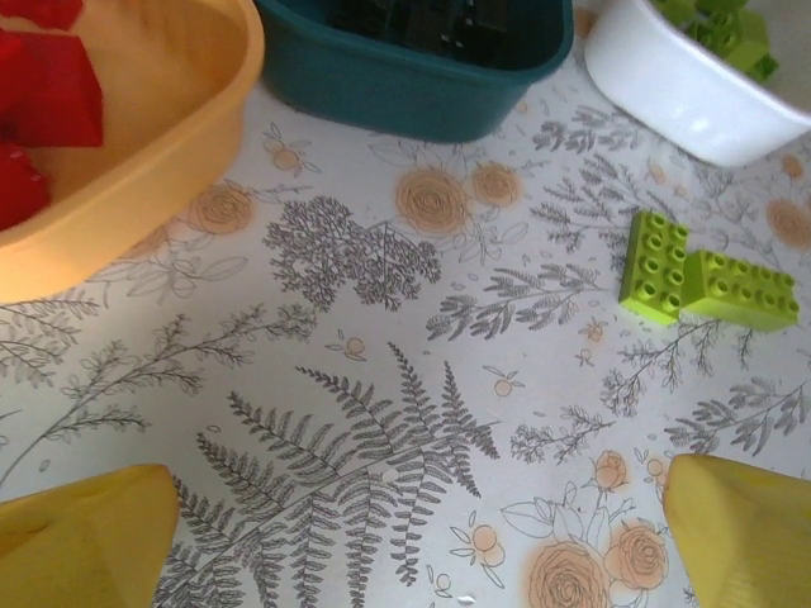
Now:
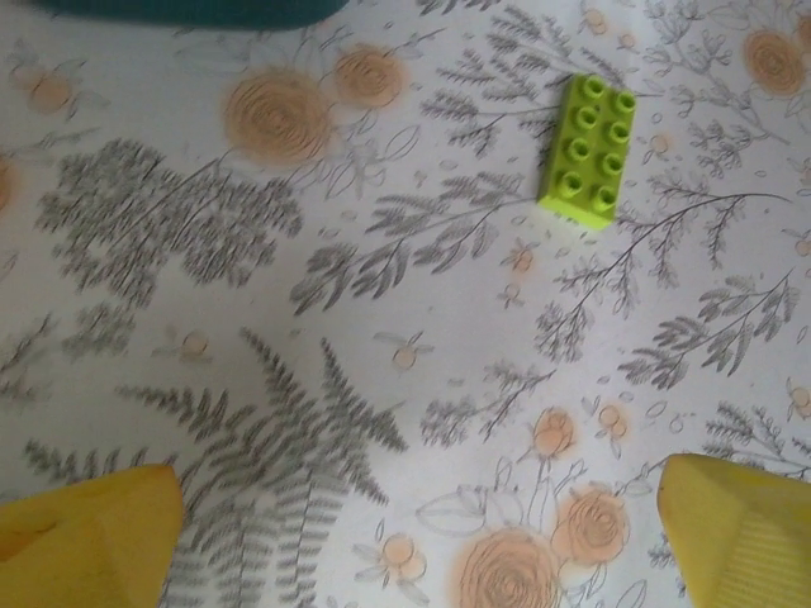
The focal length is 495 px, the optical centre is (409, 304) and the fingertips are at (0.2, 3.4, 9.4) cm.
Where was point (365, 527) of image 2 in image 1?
[461, 513]
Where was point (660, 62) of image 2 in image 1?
[704, 209]
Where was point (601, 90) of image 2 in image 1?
[663, 223]
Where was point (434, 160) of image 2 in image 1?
[536, 249]
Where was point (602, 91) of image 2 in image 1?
[664, 224]
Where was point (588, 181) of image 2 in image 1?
[659, 289]
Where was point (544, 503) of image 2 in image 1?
[600, 526]
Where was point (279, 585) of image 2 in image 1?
[392, 544]
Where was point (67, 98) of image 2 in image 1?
[295, 164]
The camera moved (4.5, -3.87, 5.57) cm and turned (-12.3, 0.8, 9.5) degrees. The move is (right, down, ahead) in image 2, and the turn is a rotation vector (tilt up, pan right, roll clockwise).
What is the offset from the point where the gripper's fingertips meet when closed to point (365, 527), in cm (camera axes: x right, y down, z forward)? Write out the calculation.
Match in image 1: (461, 513)
Lens distortion: small
Without the rotation = (461, 513) rotated by (12.3, -0.8, -9.5) degrees = (474, 387)
Disparity in y = 387 - 527 = -140 px
Pixels from centre = 387 - 304 = 83 px
Depth = (focal length * move down - pixels from centre * move ahead) / disparity = (495 * (-3.87) - 83 * 5.57) / (-140) = (-1915.65 - 462.31) / (-140) = -2377.96 / (-140) = 17.0 cm
Right of the camera = (x - centre x) * depth / focal length = (365 - 409) * 17.0 / 495 = -1.5 cm
Down from the camera = (y - centre y) * depth / focal length = (527 - 304) * 17.0 / 495 = 7.7 cm
Offset = (right, down, depth) - fingertips = (-1.5, 7.7, 17.0) - (0.2, 3.4, 9.4) = (-1.7, 4.3, 7.6) cm
Would closing now pinch that exact spot? no
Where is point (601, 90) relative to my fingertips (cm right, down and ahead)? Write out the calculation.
Match in image 1: (663, 223)
Lens distortion: small
Without the rotation = (663, 223) rotated by (12.3, -0.8, -9.5) degrees = (645, 65)
Disparity in x = 645 - 601 = 44 px
Pixels from centre = 645 - 409 = 236 px
Depth = (focal length * move right - pixels from centre * move ahead) / disparity = (495 * 4.5 - 236 * 5.57) / 44 = (2227.5 - 1314.52) / 44 = 912.98 / 44 = 20.7 cm
Right of the camera = (x - centre x) * depth / focal length = (601 - 409) * 20.7 / 495 = 8.0 cm
Down from the camera = (y - centre y) * depth / focal length = (90 - 304) * 20.7 / 495 = -8.9 cm
Offset = (right, down, depth) - fingertips = (8.0, -8.9, 20.7) - (0.2, 3.4, 9.4) = (7.8, -12.3, 11.3) cm
Would closing now pinch that exact spot? no
